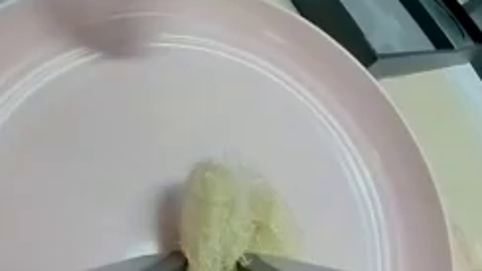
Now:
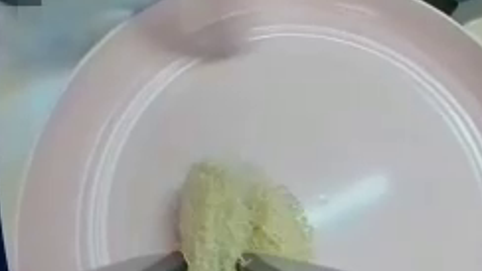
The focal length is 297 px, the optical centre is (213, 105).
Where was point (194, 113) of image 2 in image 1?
[81, 109]
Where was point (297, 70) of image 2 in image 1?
[202, 87]
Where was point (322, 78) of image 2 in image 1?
[226, 100]
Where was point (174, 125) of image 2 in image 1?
[56, 118]
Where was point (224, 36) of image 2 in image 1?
[134, 34]
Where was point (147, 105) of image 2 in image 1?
[31, 90]
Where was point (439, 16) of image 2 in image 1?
[356, 66]
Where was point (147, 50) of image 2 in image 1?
[46, 29]
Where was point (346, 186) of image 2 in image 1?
hidden
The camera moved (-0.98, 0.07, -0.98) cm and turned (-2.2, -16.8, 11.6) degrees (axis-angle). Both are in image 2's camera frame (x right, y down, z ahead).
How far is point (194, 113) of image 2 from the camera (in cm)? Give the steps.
Same point in image 1: (81, 109)
Lens distortion: too large to triangulate
Depth by eye ≈ 15.2 cm
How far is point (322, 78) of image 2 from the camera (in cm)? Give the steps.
Same point in image 1: (226, 100)
Lens distortion: small
Without the rotation = (226, 100) rotated by (2.2, 16.8, -11.6) degrees = (314, 76)
Parallax in x = 314 - 322 = -8 px, too small to triangulate
Depth by eye ≈ 16.3 cm
